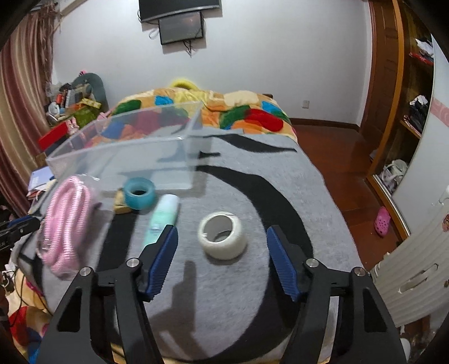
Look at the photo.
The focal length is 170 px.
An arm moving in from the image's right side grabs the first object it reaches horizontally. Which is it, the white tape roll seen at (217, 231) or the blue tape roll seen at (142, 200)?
the white tape roll

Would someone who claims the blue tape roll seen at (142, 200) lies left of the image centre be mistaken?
no

